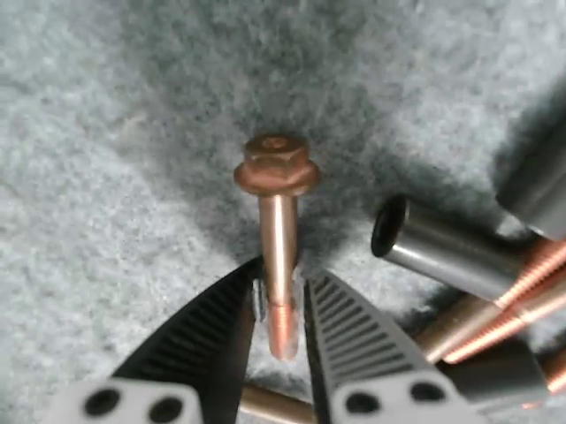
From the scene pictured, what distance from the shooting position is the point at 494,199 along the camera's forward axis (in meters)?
0.11

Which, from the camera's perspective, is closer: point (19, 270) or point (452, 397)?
point (452, 397)

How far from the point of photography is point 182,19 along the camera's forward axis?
0.10m

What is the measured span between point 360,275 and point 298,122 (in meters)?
0.06

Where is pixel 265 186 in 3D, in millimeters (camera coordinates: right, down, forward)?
(-4, -6, 98)

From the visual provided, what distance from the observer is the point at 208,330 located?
0.324 ft

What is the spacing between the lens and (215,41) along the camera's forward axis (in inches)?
3.96

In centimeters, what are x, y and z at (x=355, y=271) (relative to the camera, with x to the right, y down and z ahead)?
(2.3, 2.0, 13.0)

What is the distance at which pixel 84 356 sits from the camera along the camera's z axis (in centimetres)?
15.8

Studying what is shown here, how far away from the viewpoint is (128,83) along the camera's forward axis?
107 millimetres

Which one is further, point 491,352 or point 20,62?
point 491,352

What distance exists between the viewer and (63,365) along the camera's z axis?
161mm

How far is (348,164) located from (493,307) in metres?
0.06

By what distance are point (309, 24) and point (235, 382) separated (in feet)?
0.30

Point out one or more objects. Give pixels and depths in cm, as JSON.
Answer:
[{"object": "grey desk", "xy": [106, 177], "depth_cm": 12.1}, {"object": "dark sleeve", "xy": [442, 251], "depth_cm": 11.0}, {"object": "copper bolt", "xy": [279, 221], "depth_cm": 10.6}]

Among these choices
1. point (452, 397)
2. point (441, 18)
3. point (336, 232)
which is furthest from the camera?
point (336, 232)

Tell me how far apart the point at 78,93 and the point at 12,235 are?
58 millimetres

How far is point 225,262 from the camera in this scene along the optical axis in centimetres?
13.3
